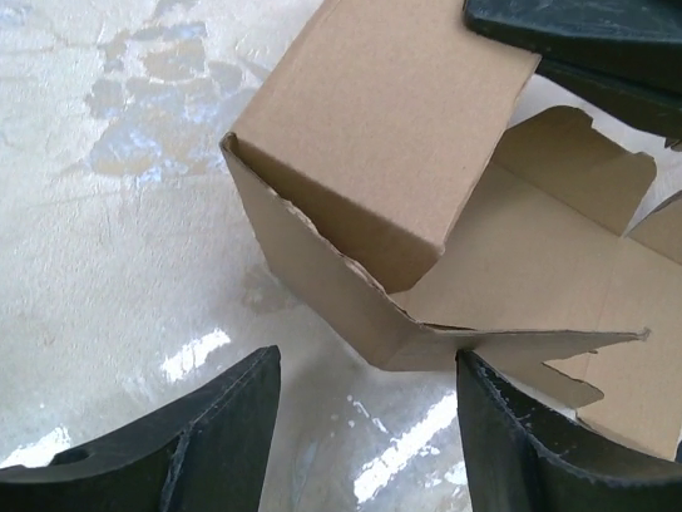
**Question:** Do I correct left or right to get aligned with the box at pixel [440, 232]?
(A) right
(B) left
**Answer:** A

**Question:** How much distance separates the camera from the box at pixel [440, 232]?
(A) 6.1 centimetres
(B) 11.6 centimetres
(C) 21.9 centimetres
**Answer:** B

